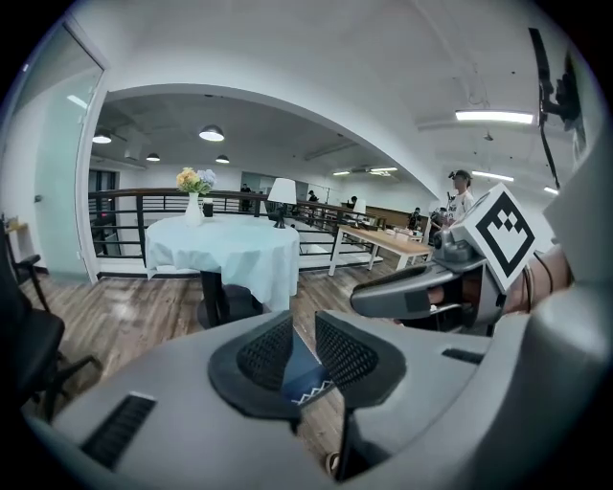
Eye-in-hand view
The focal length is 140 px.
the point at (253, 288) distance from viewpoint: 0.62 m
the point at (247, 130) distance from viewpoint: 3.81 m
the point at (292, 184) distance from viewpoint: 1.00 m
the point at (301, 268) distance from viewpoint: 1.98 m
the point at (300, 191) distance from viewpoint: 5.92 m
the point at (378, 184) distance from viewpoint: 5.36 m
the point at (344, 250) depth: 2.79 m
